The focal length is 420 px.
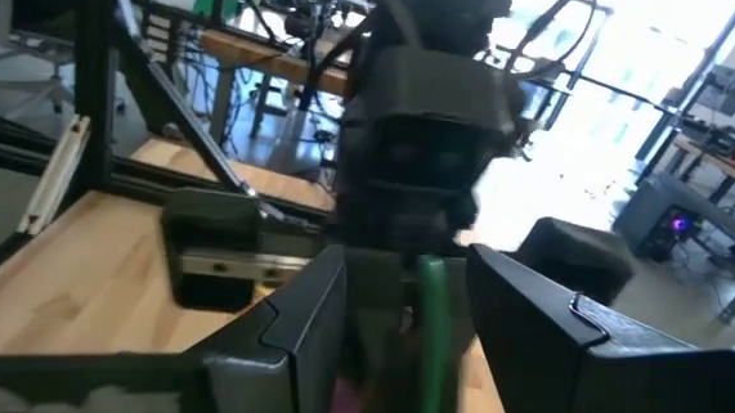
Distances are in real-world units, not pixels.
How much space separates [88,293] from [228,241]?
0.367 meters

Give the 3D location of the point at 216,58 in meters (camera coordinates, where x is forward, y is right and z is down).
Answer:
(1.483, -0.536, -0.528)

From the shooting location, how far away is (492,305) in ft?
0.294

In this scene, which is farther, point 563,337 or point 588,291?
point 588,291

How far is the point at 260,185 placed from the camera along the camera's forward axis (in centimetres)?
71.2

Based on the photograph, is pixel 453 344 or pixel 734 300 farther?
pixel 734 300

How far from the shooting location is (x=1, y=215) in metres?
0.488

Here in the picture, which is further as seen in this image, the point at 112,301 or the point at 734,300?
the point at 734,300

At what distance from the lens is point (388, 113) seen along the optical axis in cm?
14.0

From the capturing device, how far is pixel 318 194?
0.743 m

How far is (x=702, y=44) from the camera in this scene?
391.1 cm

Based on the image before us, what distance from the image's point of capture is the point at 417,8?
0.180m

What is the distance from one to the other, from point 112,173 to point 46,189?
0.100 meters

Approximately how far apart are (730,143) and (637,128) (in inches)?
52.75

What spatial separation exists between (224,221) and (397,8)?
0.119 m

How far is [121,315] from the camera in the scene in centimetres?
42.9

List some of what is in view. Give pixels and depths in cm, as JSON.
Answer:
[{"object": "green handle", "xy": [430, 313], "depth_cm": 13.3}]

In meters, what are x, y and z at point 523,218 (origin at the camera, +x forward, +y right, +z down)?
(2.875, 1.079, 0.078)
